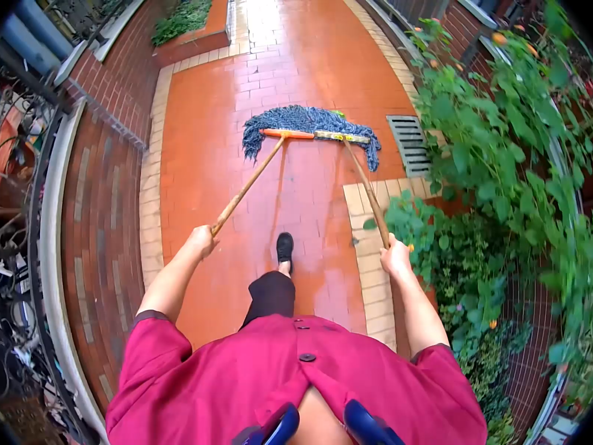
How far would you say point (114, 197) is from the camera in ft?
3.616

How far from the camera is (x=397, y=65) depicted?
5.479 feet

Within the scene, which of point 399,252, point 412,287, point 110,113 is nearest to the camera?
point 412,287

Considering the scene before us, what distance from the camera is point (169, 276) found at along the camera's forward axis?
36.2cm

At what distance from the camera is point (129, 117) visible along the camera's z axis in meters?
1.180

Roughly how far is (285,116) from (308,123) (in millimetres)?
172

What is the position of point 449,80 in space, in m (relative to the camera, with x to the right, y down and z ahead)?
(0.327, -0.301, 0.330)

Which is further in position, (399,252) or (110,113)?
(110,113)

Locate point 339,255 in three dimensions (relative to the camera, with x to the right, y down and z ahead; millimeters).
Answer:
(252, 195, 1317)

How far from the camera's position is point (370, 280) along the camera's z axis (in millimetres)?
1334

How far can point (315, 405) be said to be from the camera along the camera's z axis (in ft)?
0.571

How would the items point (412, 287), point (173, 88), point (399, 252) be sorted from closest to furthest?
1. point (412, 287)
2. point (399, 252)
3. point (173, 88)

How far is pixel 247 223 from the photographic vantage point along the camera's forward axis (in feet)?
4.360

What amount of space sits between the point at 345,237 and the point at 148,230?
1.312 metres

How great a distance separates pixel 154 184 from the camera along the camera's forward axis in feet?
4.619

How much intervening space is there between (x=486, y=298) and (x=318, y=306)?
926 mm

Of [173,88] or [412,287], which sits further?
[173,88]

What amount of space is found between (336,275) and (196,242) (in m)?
0.983

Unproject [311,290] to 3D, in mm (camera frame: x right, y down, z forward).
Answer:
(87, 386, 1269)

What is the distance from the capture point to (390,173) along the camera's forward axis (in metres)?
1.422

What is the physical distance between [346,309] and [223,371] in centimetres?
115.6

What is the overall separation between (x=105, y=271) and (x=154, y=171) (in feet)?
2.708
